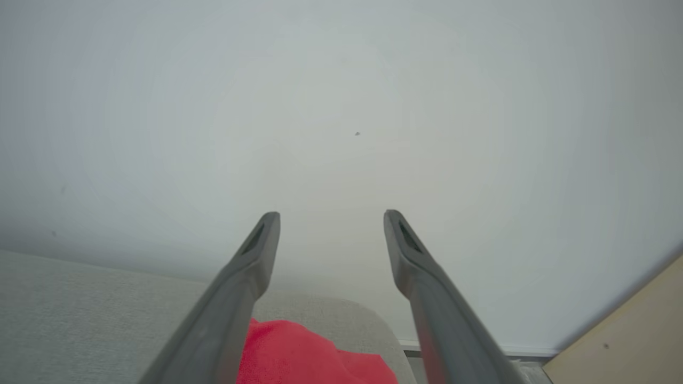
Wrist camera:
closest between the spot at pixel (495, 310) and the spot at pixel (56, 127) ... the spot at pixel (56, 127)
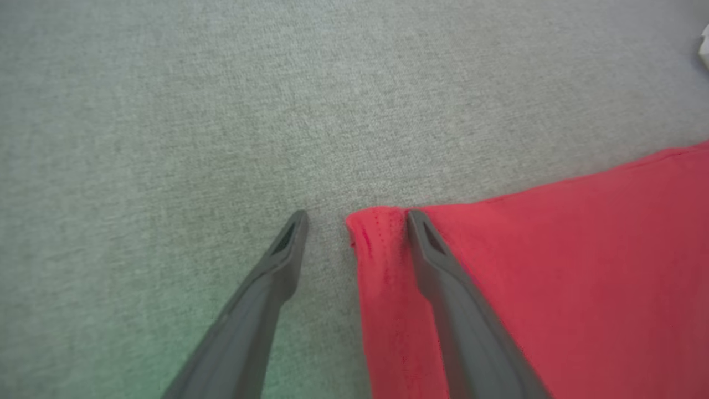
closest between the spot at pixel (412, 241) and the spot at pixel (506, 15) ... the spot at pixel (412, 241)
